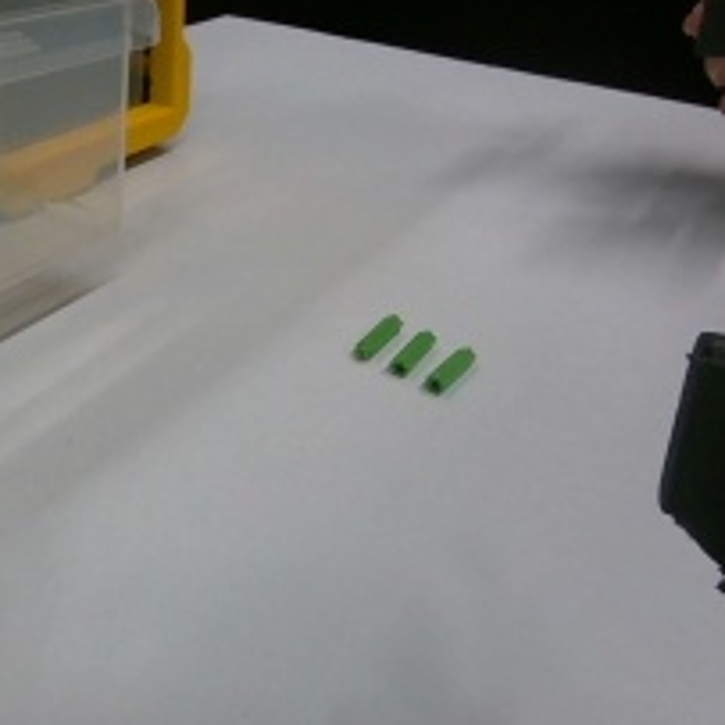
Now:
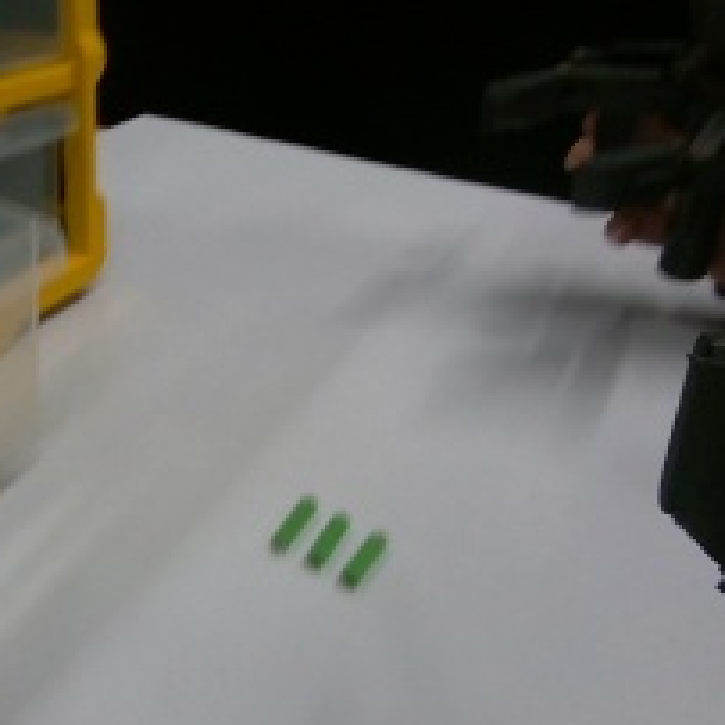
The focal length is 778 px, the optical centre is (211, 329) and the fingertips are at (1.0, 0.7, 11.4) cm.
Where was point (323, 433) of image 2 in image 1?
[409, 270]
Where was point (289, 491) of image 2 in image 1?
[373, 312]
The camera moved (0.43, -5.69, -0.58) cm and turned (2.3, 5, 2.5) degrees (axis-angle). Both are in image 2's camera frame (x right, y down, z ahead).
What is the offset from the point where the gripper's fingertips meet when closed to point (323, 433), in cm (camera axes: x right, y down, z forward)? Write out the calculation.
In image 1: (409, 270)
Lens distortion: small
Without the rotation = (409, 270) rotated by (-2.3, -5, -2.5) degrees = (336, 295)
Disparity in y = 295 - 433 = -138 px
Pixels from centre = 295 - 329 = -34 px
Depth = (focal length * move down - pixels from centre * move ahead) / disparity = (778 * (-5.69) - (-34) * (-0.58)) / (-138) = (-4426.82 - 19.72) / (-138) = -4446.54 / (-138) = 32.2 cm
Right of the camera = (x - centre x) * depth / focal length = (323 - 211) * 32.2 / 778 = 4.6 cm
Down from the camera = (y - centre y) * depth / focal length = (433 - 329) * 32.2 / 778 = 4.3 cm
From the fingertips = (right, down, depth) - fingertips = (4.6, 4.3, 32.2) - (1.0, 0.7, 11.4) = (3.6, 3.6, 20.8) cm
Would the fingertips close on that exact spot? no
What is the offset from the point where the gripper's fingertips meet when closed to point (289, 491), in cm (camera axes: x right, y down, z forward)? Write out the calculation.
In image 1: (373, 312)
Lens distortion: small
Without the rotation = (373, 312) rotated by (-2.3, -5, -2.5) degrees = (303, 338)
Disparity in y = 338 - 491 = -153 px
Pixels from centre = 338 - 329 = 9 px
Depth = (focal length * move down - pixels from centre * move ahead) / disparity = (778 * (-5.69) - 9 * (-0.58)) / (-153) = (-4426.82 - (-5.22)) / (-153) = -4421.6 / (-153) = 28.9 cm
Right of the camera = (x - centre x) * depth / focal length = (289 - 211) * 28.9 / 778 = 2.9 cm
Down from the camera = (y - centre y) * depth / focal length = (491 - 329) * 28.9 / 778 = 6.0 cm
From the fingertips = (right, down, depth) - fingertips = (2.9, 6.0, 28.9) - (1.0, 0.7, 11.4) = (1.9, 5.3, 17.5) cm
Would the fingertips close on that exact spot? no
